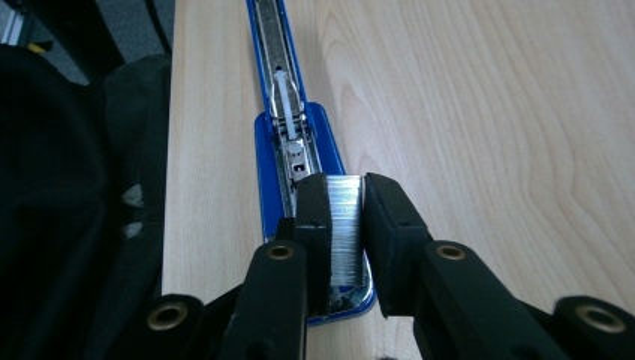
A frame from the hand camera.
Q1. Less than 0.13m from the camera: is that where point [439, 120] is? Write 1 for yes and 0 for no.
A1. 0

Q2. I need the actual distance from point [116, 30] to point [451, 236], not the on-screen one.
A2. 1.344m

Q3. Judging from the image, how far is point [589, 281] from point [439, 120]?
A3. 0.123m

Q4. Point [451, 236] vs point [116, 30]: is the first one nearer the camera? Write 1 for yes and 0 for no.
A4. 1

